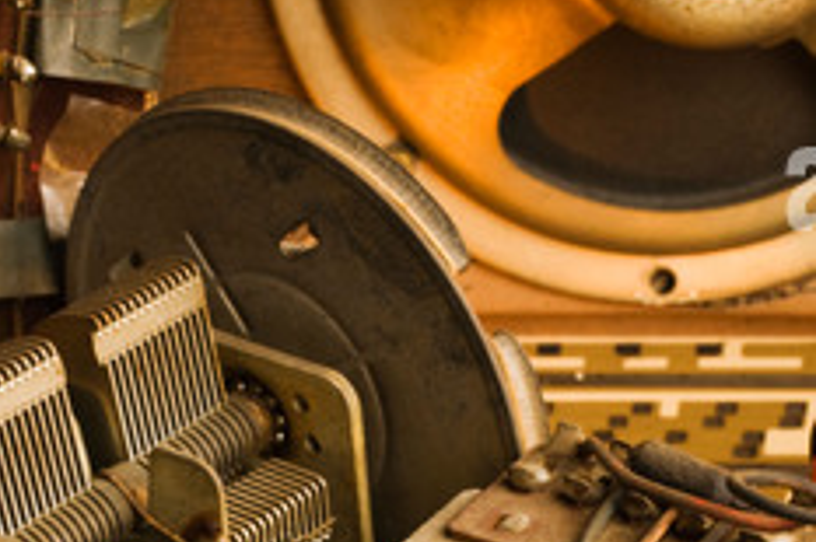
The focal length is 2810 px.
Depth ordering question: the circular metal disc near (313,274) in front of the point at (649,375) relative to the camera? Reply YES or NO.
YES
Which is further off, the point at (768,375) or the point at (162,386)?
the point at (768,375)
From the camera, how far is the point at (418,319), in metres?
0.391 meters
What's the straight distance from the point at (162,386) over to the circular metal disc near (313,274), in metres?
0.027 meters
